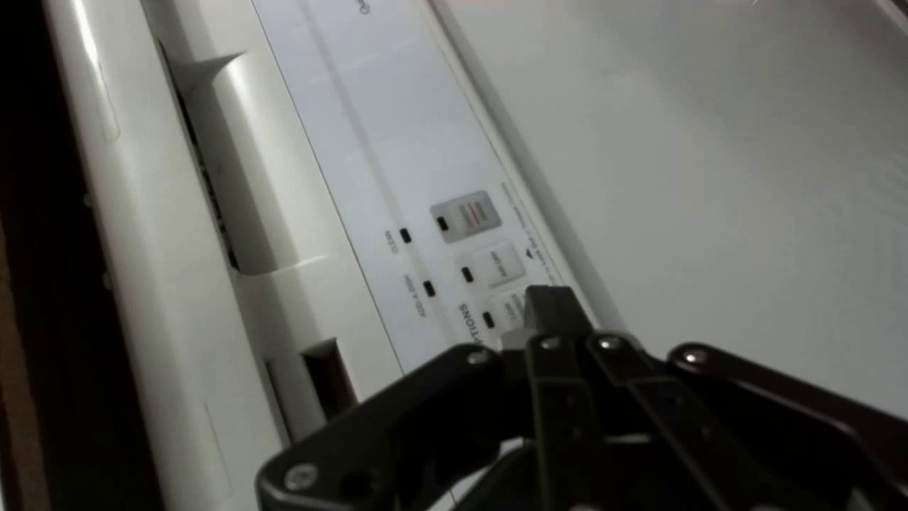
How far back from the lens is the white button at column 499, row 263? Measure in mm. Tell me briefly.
Around 194 mm.
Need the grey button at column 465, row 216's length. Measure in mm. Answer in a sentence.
It measures roughly 24 mm.
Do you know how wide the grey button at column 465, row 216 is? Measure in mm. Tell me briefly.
Around 17 mm across.
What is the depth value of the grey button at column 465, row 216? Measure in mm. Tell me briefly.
Close to 199 mm.
